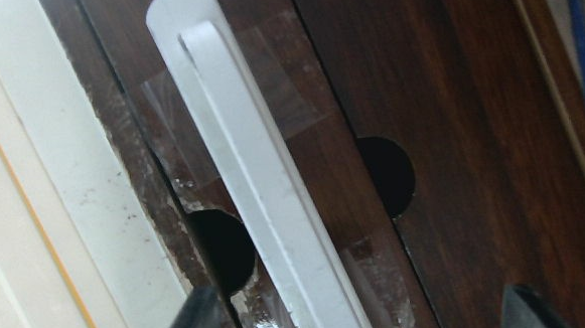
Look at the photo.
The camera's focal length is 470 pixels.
side offset the white bar at column 313, row 278 - 0.6 in left
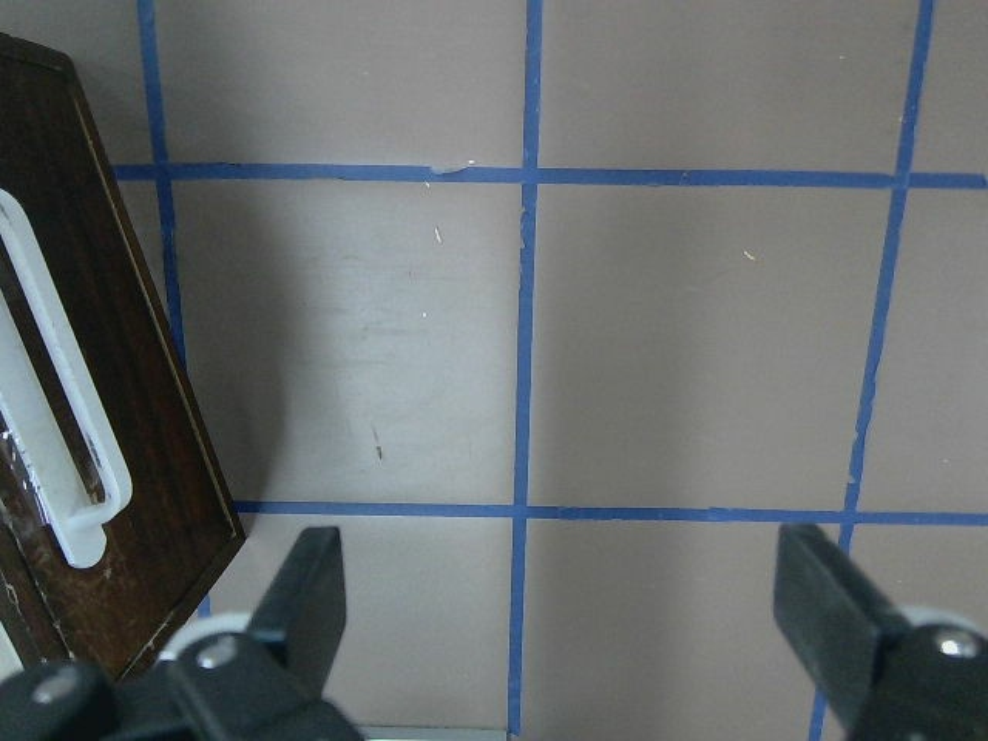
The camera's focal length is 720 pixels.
side offset the handle at column 77, row 521 - 8.6 in left
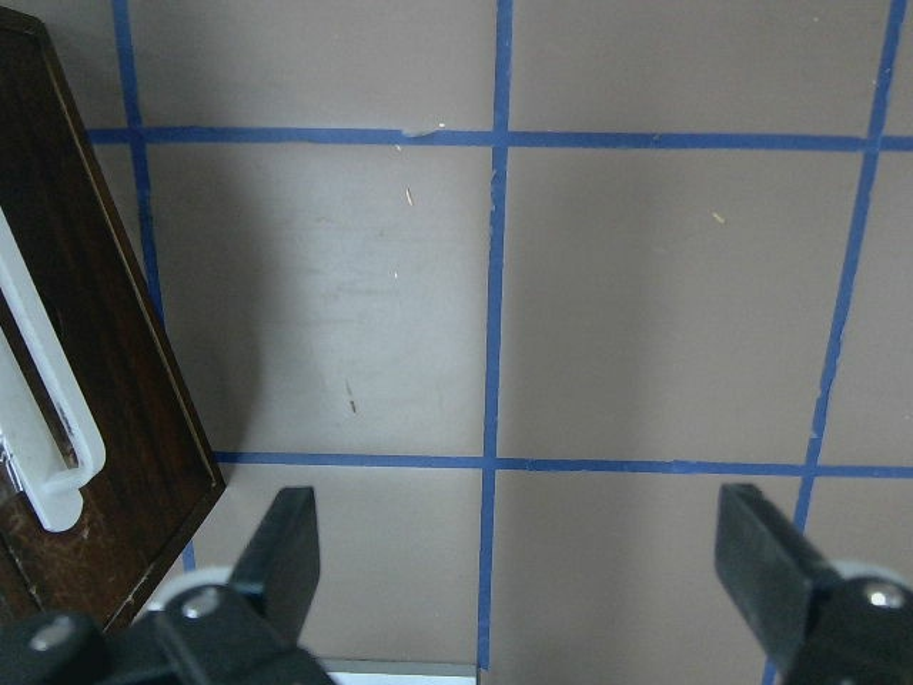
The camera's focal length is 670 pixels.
side offset the handle at column 52, row 485 - 8.5 in left
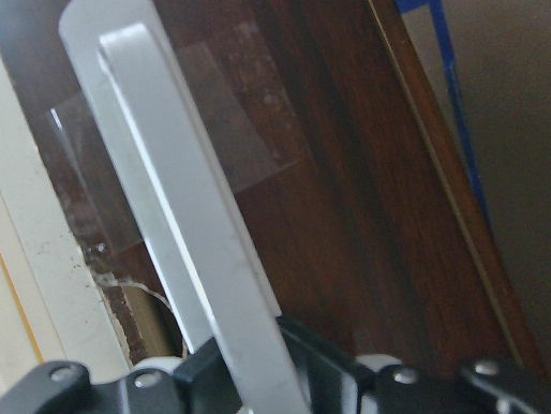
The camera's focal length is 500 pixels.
side offset the white bar at column 212, row 277 - 0.5 in left
